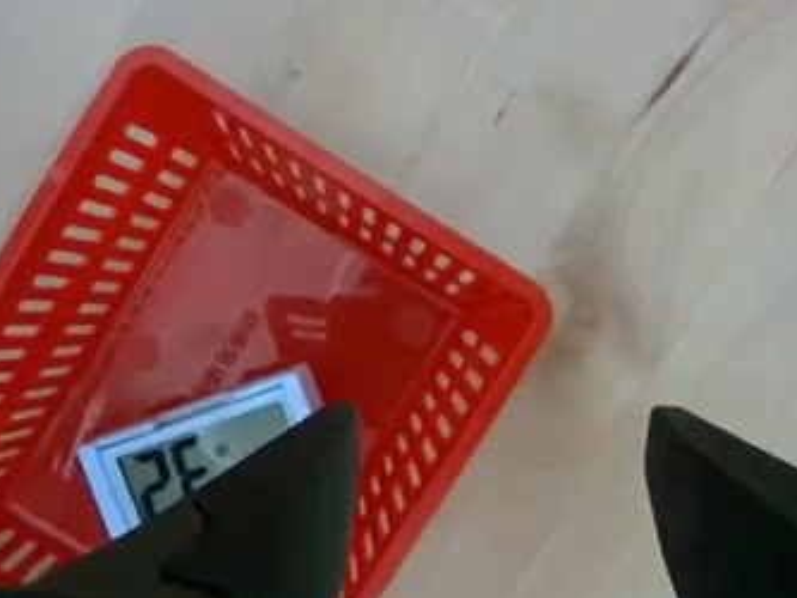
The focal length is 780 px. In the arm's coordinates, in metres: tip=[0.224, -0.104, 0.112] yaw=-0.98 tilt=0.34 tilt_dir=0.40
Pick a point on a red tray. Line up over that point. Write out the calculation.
Red tray: pixel (17, 369)
Going straight down, the gripper lands at: (441, 366)
Gap right in the image ~ -0.109 m
Gap up in the image ~ 0.001 m
Image right, in the arm's axes = (cos(yaw), sin(yaw)) = (cos(-0.98), sin(-0.98)) = (0.557, -0.830)
Image up, in the arm's axes = (-sin(yaw), cos(yaw)) = (0.830, 0.557)
Move = gap right * image right + gap up * image up = -0.109 * (0.557, -0.830) + 0.001 * (0.830, 0.557) = (-0.060, 0.091) m
Target = tip + move = (0.224, -0.104) + (-0.060, 0.091) = (0.164, -0.013) m
Length of the move = sqrt((-0.060)**2 + 0.091**2) = 0.109 m
Already lined up (within 0.02 m)? 0.109 >= 0.02, so no
